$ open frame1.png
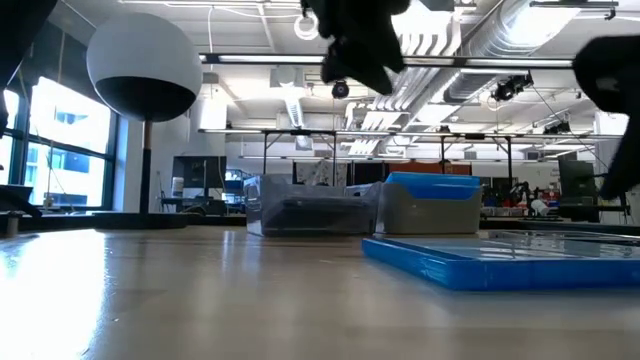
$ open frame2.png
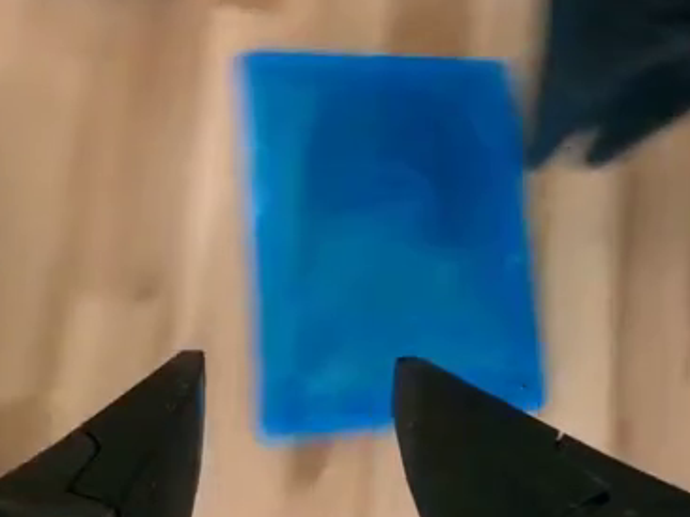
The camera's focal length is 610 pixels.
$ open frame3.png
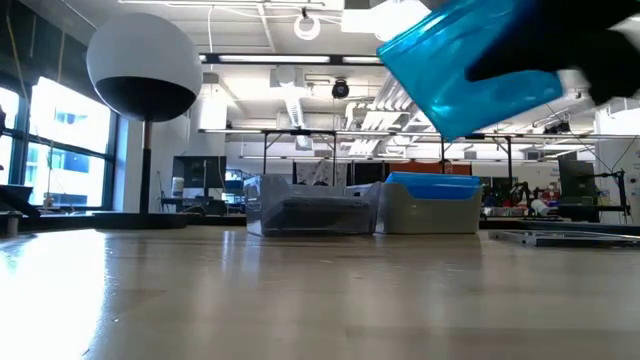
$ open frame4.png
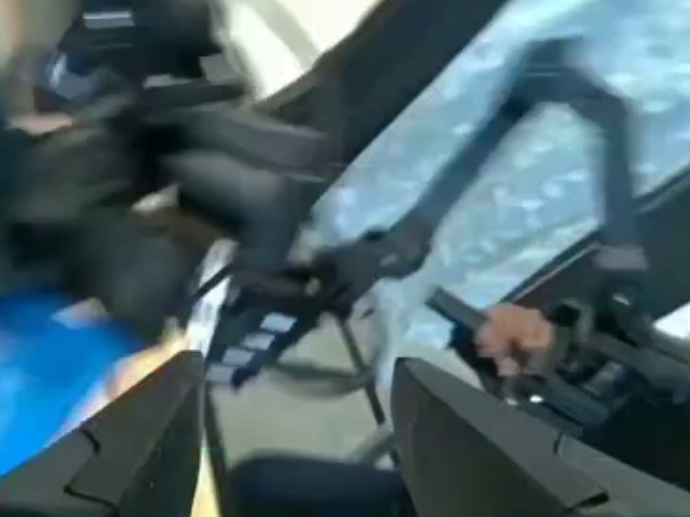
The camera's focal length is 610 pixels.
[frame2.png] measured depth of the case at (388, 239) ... 12.0 in.
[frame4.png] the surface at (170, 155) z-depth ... 11.2 in.
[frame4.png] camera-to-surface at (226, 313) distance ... 28.7 in.
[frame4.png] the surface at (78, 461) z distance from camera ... 2.5 in.
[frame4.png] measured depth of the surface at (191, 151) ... 11.1 in.
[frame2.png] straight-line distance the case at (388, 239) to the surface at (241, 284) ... 3.0 in.
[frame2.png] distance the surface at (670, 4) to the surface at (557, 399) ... 7.5 in.
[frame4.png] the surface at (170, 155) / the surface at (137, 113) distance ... 0.9 in.
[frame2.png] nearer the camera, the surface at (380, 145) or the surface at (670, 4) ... The surface at (670, 4).
